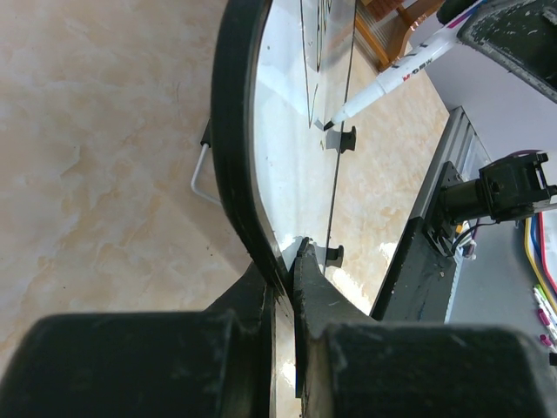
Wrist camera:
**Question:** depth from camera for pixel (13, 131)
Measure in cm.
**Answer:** I'd say 21.0 centimetres.

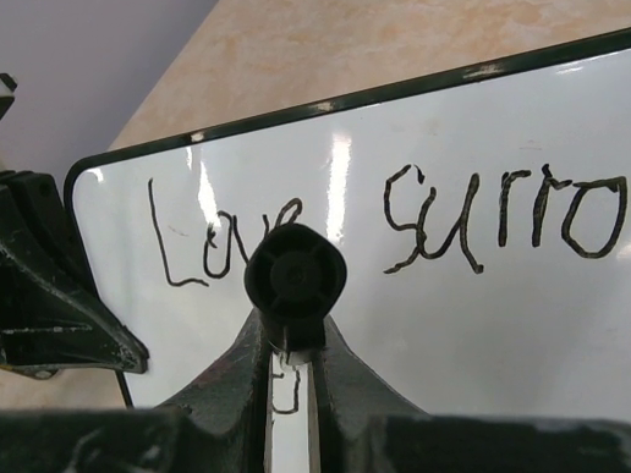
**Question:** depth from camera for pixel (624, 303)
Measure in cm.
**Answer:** I'd say 15.9 centimetres.

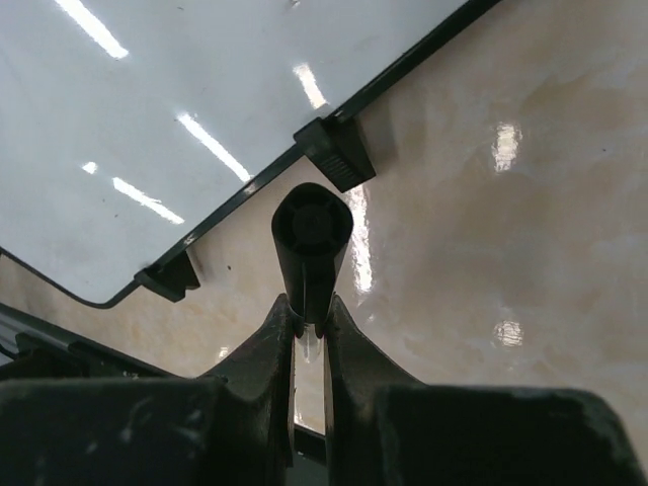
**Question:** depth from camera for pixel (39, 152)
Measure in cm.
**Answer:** I'd say 19.5 centimetres.

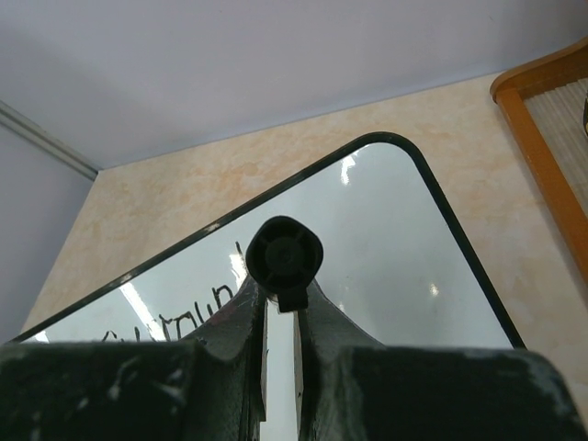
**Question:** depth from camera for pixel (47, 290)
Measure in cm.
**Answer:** I'd say 69.5 centimetres.

